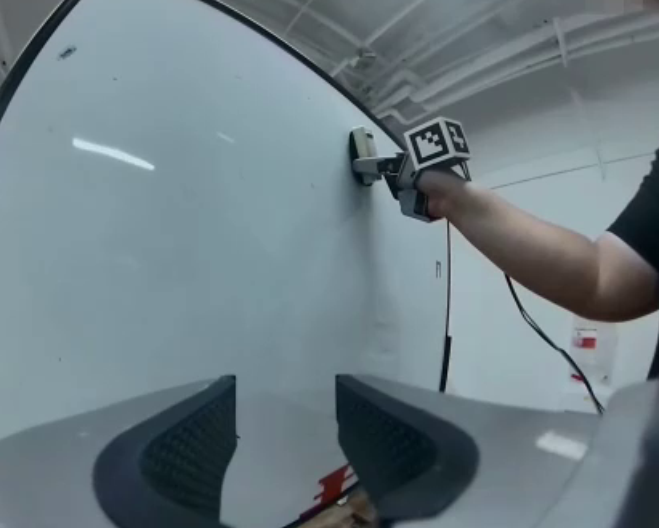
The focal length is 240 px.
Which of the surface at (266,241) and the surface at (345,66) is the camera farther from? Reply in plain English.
Ranking the surface at (266,241) and the surface at (345,66) by depth, the farther comes out as the surface at (345,66).
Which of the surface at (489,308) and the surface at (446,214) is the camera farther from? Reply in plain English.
Ranking the surface at (489,308) and the surface at (446,214) by depth, the farther comes out as the surface at (489,308).
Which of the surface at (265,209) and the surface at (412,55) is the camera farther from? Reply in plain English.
Ranking the surface at (265,209) and the surface at (412,55) by depth, the farther comes out as the surface at (412,55).
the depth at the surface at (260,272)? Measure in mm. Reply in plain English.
In camera coordinates, the surface at (260,272) has a depth of 301 millimeters.
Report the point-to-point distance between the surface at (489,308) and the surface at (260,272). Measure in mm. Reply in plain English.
The distance of the surface at (489,308) from the surface at (260,272) is about 1917 millimeters.
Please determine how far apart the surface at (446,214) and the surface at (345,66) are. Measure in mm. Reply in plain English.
As the crow flies, the surface at (446,214) to the surface at (345,66) is 1793 millimeters.
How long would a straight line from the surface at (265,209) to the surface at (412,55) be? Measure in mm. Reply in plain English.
Measured point to point, the surface at (265,209) and the surface at (412,55) are 2410 millimeters apart.
